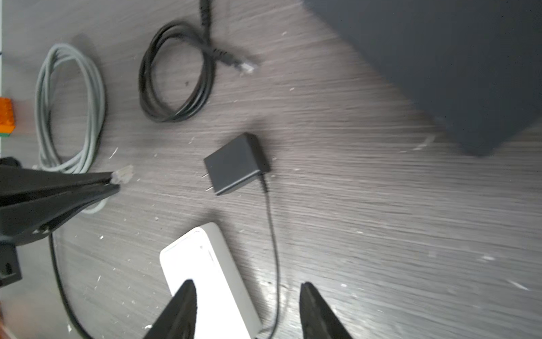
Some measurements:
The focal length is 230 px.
<question>depth from camera for pixel (186, 112)
1: 23.6 cm
2: 51.8 cm</question>
<answer>1</answer>
<question>depth from camera for pixel (42, 207)
1: 7.2 cm
2: 3.4 cm
3: 15.0 cm</question>
<answer>3</answer>
<question>depth from camera for pixel (28, 132)
1: 39.6 cm
2: 24.7 cm</question>
<answer>1</answer>
<question>depth from camera for pixel (319, 87)
1: 18.8 cm
2: 26.6 cm</question>
<answer>1</answer>
<question>depth from camera for pixel (128, 19)
1: 13.3 cm
2: 27.7 cm</question>
<answer>2</answer>
